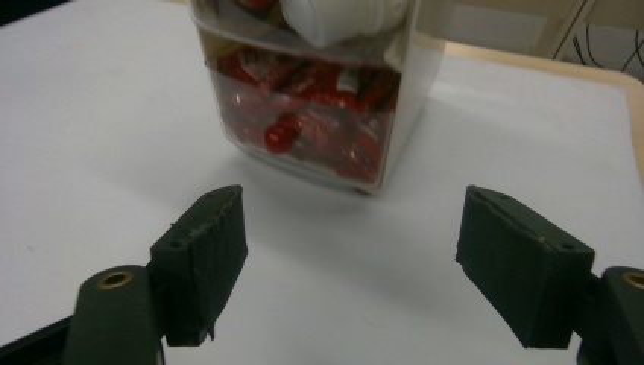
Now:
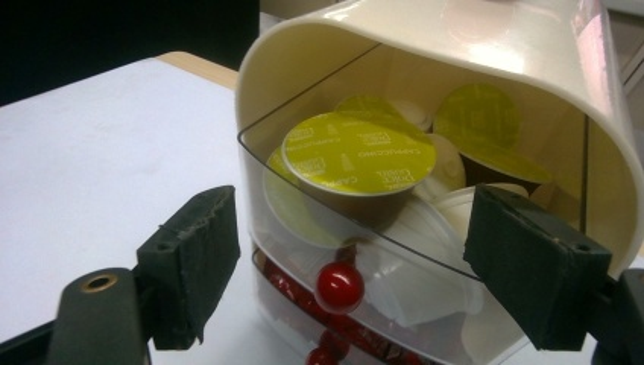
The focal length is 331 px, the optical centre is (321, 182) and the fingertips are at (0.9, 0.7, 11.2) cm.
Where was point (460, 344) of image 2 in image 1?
[383, 60]
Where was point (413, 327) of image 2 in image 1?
[335, 46]
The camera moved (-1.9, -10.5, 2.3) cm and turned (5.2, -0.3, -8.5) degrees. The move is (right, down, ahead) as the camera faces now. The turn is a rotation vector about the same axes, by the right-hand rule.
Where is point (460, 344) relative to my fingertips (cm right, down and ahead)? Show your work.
Same point in image 1: (383, 60)
Lens distortion: small
Without the rotation = (383, 60) rotated by (-5.2, 0.3, 8.5) degrees = (398, 103)
Disparity in y = 103 - 344 = -241 px
Pixels from centre = 103 - 182 = -79 px
Depth = (focal length * move down - pixels from centre * move ahead) / disparity = (331 * (-10.5) - (-79) * 2.3) / (-241) = (-3475.5 - (-181.7)) / (-241) = -3293.8 / (-241) = 13.7 cm
Right of the camera = (x - centre x) * depth / focal length = (460 - 321) * 13.7 / 331 = 5.8 cm
Down from the camera = (y - centre y) * depth / focal length = (344 - 182) * 13.7 / 331 = 6.7 cm
From the fingertips = (right, down, depth) - fingertips = (5.8, 6.7, 13.7) - (0.9, 0.7, 11.2) = (4.9, 6.0, 2.5) cm
Between the fingers? no
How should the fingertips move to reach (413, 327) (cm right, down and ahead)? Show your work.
Same point in image 1: (335, 46)
Lens distortion: small
Without the rotation = (335, 46) rotated by (-5.2, 0.3, 8.5) degrees = (353, 83)
Disparity in y = 83 - 327 = -244 px
Pixels from centre = 83 - 182 = -99 px
Depth = (focal length * move down - pixels from centre * move ahead) / disparity = (331 * (-10.5) - (-99) * 2.3) / (-244) = (-3475.5 - (-227.7)) / (-244) = -3247.8 / (-244) = 13.3 cm
Right of the camera = (x - centre x) * depth / focal length = (413 - 321) * 13.3 / 331 = 3.7 cm
Down from the camera = (y - centre y) * depth / focal length = (327 - 182) * 13.3 / 331 = 5.8 cm
From the fingertips = (right, down, depth) - fingertips = (3.7, 5.8, 13.3) - (0.9, 0.7, 11.2) = (2.8, 5.1, 2.1) cm
Between the fingers? no
